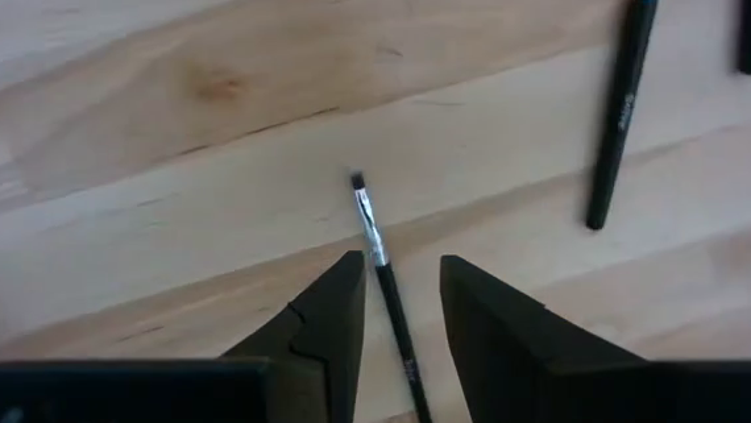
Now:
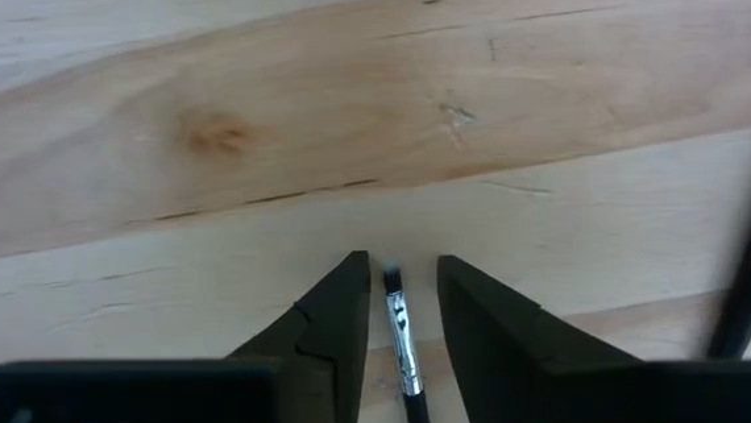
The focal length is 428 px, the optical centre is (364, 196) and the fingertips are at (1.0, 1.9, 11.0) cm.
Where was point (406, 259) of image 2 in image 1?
[367, 166]
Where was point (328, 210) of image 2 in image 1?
[306, 134]
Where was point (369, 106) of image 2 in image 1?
[327, 53]
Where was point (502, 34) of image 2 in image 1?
out of view
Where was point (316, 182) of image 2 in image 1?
[296, 113]
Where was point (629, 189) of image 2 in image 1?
[517, 96]
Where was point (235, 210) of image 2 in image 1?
[237, 141]
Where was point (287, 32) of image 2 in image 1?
[263, 5]
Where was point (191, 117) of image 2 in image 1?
[198, 74]
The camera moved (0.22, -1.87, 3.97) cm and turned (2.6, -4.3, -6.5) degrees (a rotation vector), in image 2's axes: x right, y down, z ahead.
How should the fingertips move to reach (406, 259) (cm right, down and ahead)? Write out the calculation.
Match in image 1: (367, 166)
Lens distortion: small
Corrected for the turn = (367, 166) rotated by (-2.6, 4.3, 6.5) degrees = (401, 188)
Shift in y = 188 - 259 = -71 px
Pixels from centre = 188 - 196 = -8 px
Depth = (focal length * move down - pixels from centre * move ahead) / shift = (428 * (-1.87) - (-8) * 3.97) / (-71) = (-800.36 - (-31.76)) / (-71) = -768.6 / (-71) = 10.8 cm
Right of the camera = (x - centre x) * depth / focal length = (406 - 364) * 10.8 / 428 = 1.1 cm
Down from the camera = (y - centre y) * depth / focal length = (259 - 196) * 10.8 / 428 = 1.6 cm
From the fingertips = (right, down, depth) - fingertips = (1.1, 1.6, 10.8) - (1.0, 1.9, 11.0) = (0.1, -0.3, -0.2) cm
Would the fingertips close on that exact spot? yes
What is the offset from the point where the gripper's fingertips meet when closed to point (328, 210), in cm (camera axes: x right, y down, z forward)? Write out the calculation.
Match in image 1: (306, 134)
Lens distortion: small
Corrected for the turn = (306, 134) rotated by (-2.6, 4.3, 6.5) degrees = (345, 150)
Shift in y = 150 - 210 = -60 px
Pixels from centre = 150 - 196 = -46 px
Depth = (focal length * move down - pixels from centre * move ahead) / shift = (428 * (-1.87) - (-46) * 3.97) / (-60) = (-800.36 - (-182.62)) / (-60) = -617.74 / (-60) = 10.3 cm
Right of the camera = (x - centre x) * depth / focal length = (328 - 364) * 10.3 / 428 = -0.9 cm
Down from the camera = (y - centre y) * depth / focal length = (210 - 196) * 10.3 / 428 = 0.3 cm
From the fingertips = (right, down, depth) - fingertips = (-0.9, 0.3, 10.3) - (1.0, 1.9, 11.0) = (-1.9, -1.6, -0.7) cm
Would the fingertips close on that exact spot? maybe
